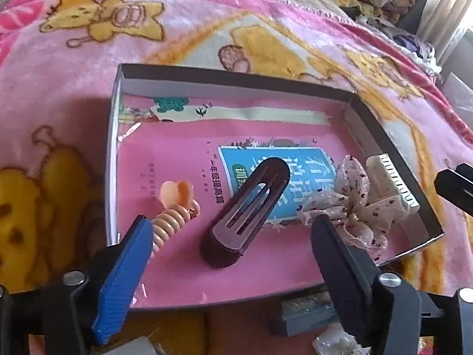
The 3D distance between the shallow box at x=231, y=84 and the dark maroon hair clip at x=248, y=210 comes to 15.3 cm.
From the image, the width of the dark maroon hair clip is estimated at 3.3 cm.
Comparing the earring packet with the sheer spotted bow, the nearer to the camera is the earring packet.
